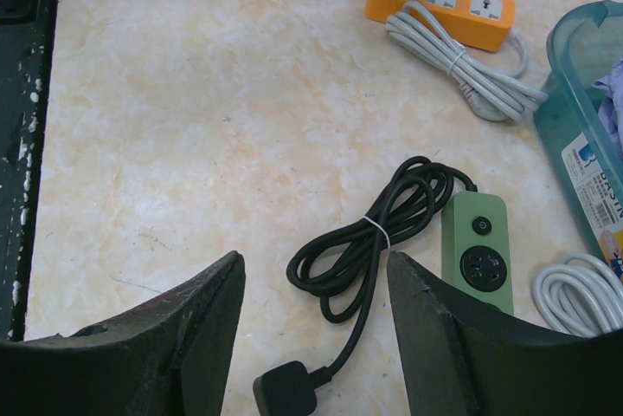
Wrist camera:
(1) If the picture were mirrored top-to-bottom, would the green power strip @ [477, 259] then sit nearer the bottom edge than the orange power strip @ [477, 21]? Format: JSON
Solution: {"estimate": "no"}
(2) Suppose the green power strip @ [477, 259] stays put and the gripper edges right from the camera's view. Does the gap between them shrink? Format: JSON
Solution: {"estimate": "yes"}
